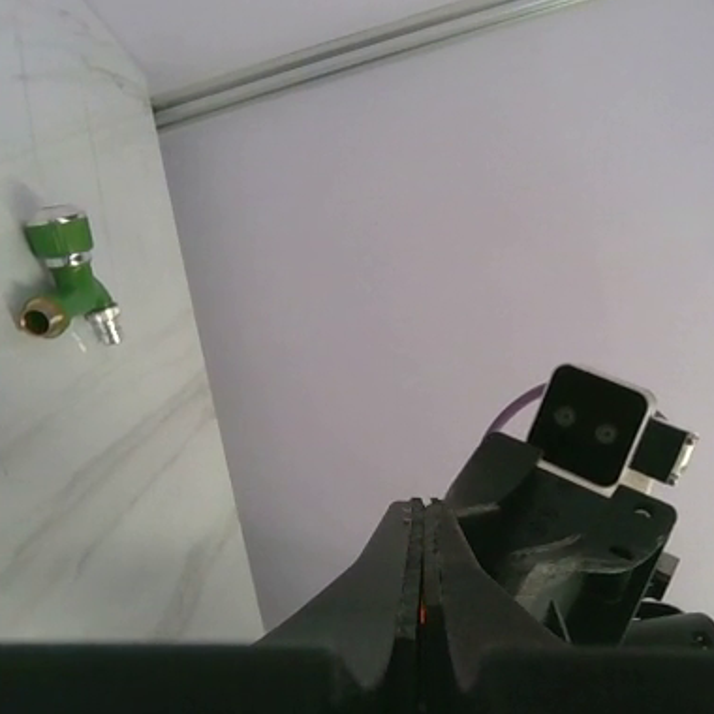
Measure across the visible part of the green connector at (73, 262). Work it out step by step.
Real size ≈ 7.3 cm
Endpoints: (70, 319), (77, 208)
Size in the image = √((77 - 70)² + (319 - 208)²) = 111 px
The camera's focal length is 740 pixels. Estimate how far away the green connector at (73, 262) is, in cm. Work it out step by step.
Distance = focal length × real size / size in the image = 740 × 7.3 / 111 = 48.7 cm
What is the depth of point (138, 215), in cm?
68.8
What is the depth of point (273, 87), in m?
0.846
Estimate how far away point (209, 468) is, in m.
0.699
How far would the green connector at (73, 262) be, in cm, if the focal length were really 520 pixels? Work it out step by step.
Distance = focal length × real size / size in the image = 520 × 7.3 / 111 = 34.2 cm
